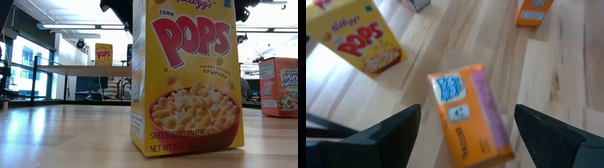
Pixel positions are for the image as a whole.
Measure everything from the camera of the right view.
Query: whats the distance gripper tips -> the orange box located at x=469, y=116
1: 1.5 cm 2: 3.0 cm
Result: 1: 1.5 cm
